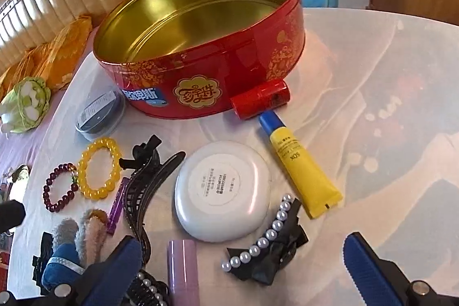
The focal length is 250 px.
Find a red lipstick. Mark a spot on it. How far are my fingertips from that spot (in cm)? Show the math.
Where the fingertips would meet: pixel (246, 234), depth: about 12.9 cm
Red lipstick: pixel (260, 103), depth: about 22.3 cm
Forward = object depth - fingertip depth = 22.3 - 12.9 = 9.4 cm
Right of the fingertips: about 1.3 cm
Down from the fingertips: about -9.4 cm
Distance = sqrt(forward^2 + right^2 + down^2) = sqrt(9.4^2 + 1.3^2 + (-9.4)^2) = 13.4 cm
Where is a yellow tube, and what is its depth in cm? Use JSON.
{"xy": [300, 171], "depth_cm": 19.4}
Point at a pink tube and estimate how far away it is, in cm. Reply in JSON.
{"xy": [182, 285], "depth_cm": 16.2}
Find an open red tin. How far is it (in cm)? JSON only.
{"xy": [209, 73], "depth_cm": 20.4}
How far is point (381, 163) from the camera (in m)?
0.195
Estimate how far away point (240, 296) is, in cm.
17.2
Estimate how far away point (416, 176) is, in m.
0.183
